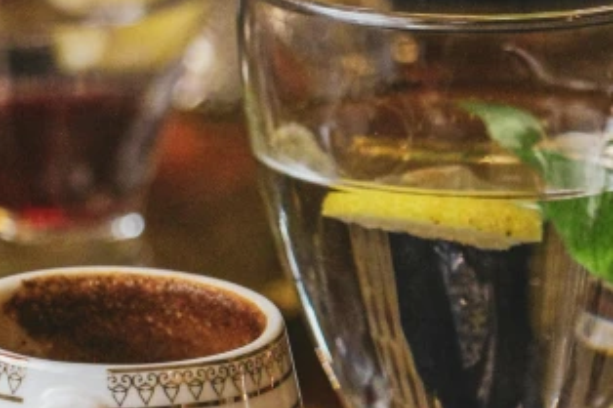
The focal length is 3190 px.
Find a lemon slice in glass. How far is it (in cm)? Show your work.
Position in the image: (440, 215)
Edge pixels: (323, 204), (541, 227)
Apparent size = sqrt((541 - 323)^2 + (227 - 204)^2) = 219 px
True size ≈ 3.3 cm
Depth = focal length * true size / apparent size = 3190 * 3.3 / 219 = 48.1 cm
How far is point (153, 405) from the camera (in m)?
0.417
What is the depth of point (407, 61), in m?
0.484
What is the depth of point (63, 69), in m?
0.663
